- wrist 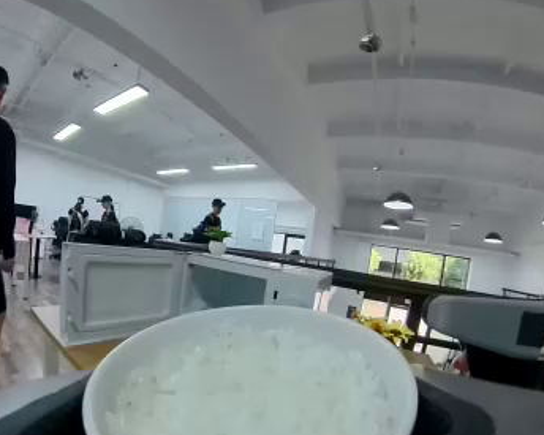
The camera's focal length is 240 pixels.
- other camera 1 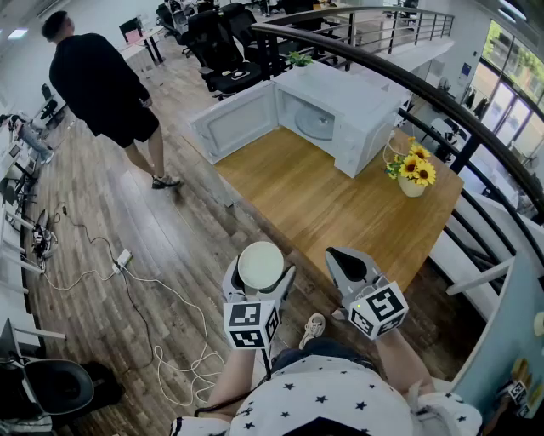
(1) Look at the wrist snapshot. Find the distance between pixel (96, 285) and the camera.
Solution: approximately 0.48m
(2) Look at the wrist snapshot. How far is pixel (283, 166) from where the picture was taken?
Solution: approximately 3.25m
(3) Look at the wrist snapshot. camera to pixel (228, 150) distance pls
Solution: approximately 5.37m
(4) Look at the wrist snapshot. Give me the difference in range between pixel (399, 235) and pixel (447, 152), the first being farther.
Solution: approximately 1.76m
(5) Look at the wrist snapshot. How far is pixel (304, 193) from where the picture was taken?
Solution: approximately 4.33m
